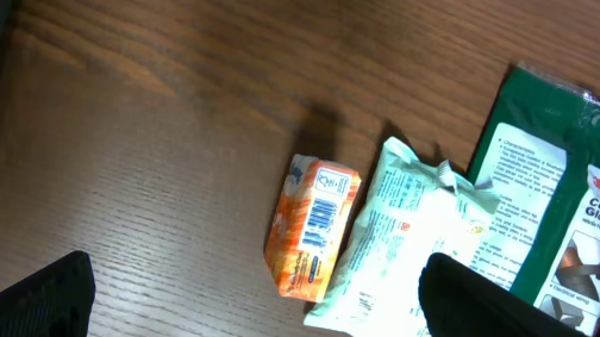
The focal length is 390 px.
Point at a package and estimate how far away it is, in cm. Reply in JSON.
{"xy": [320, 185], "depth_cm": 20.3}
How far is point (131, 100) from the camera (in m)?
0.244
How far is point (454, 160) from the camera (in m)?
0.266
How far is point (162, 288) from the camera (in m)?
0.249
